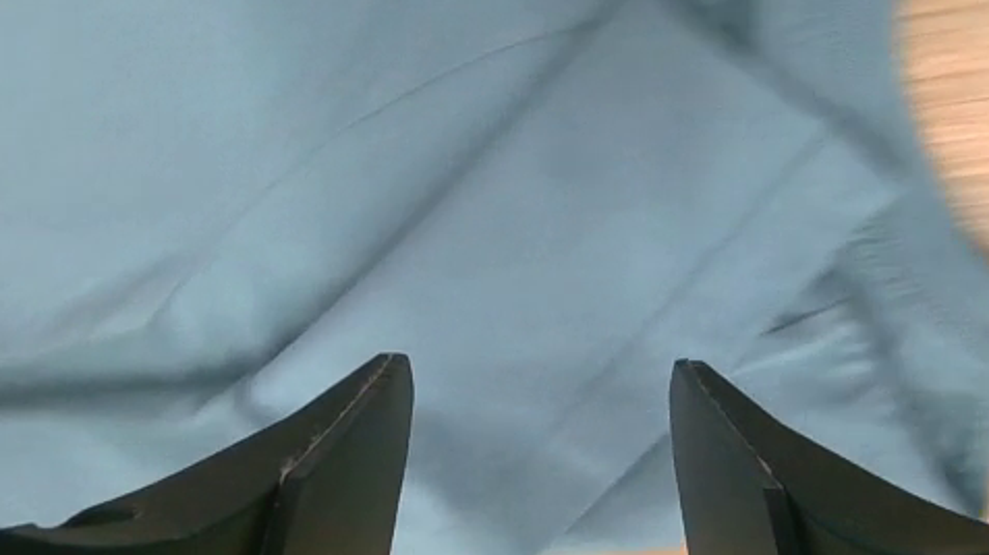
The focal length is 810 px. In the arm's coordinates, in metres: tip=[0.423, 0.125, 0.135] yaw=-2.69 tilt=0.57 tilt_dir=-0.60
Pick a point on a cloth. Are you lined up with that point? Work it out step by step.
Cloth: at (506, 112)
Spot straight below the gripper: (651, 205)
Offset right in the image ≈ -0.045 m
Offset up in the image ≈ 0.025 m
Image right, in the arm's axes = (cos(yaw), sin(yaw)) = (cos(-2.69), sin(-2.69)) = (-0.900, -0.436)
Image up, in the arm's axes = (-sin(yaw), cos(yaw)) = (0.436, -0.900)
Move = offset right × image right + offset up × image up = -0.045 × (-0.900, -0.436) + 0.025 × (0.436, -0.900) = (0.051, -0.003) m
Target = tip + move = (0.423, 0.125) + (0.051, -0.003) = (0.474, 0.122) m
Distance to move = √(0.051² + (-0.003)²) = 0.051 m
Lined up (within 0.02 m)? 0.051 ≥ 0.02, so no
